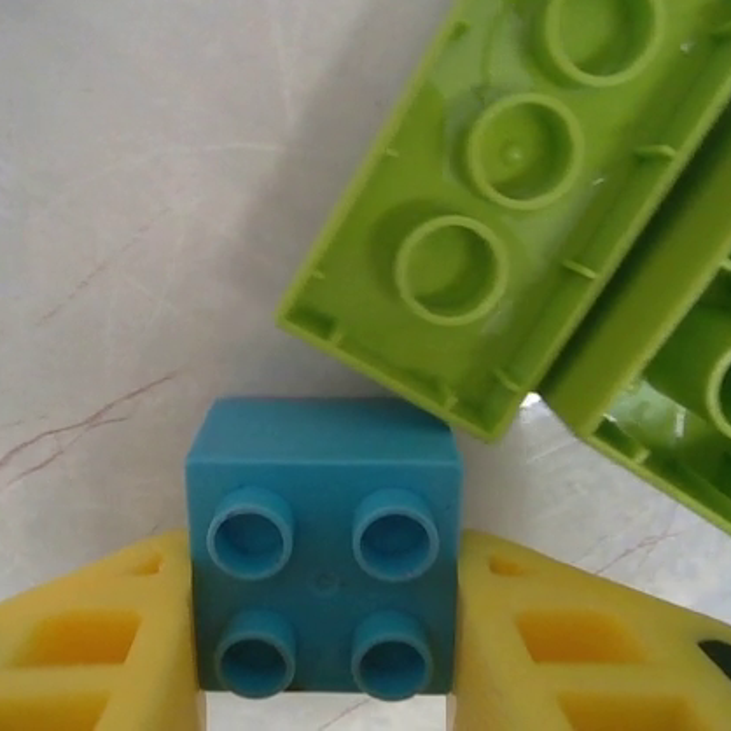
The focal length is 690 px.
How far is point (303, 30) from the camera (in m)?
0.087
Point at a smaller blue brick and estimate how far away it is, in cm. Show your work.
Position in the image: (324, 499)
Opposite edges: (323, 399), (323, 691)
Size in pixels = 691 − 399 = 292 px
Physical size ≈ 3.5 cm
Distance = focal length × physical size ÷ size in pixels = 690 × 3.5 ÷ 292 = 8.3 cm
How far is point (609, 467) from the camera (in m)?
0.100
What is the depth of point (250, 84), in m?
0.088
